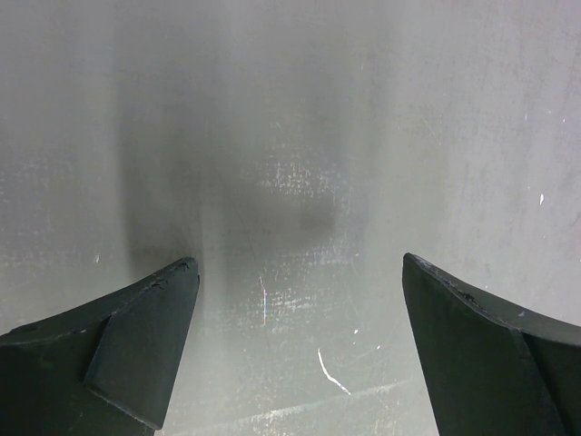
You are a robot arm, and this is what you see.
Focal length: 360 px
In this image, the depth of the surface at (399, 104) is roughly 6.8in.
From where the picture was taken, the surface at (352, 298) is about 7.5in away.
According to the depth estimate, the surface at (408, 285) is 5.4in from the camera.
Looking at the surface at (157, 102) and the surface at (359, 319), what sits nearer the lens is the surface at (157, 102).
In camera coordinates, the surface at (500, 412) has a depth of 3.0in.
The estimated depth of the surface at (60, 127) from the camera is 4.8in.
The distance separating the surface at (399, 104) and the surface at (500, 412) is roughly 5.5in.
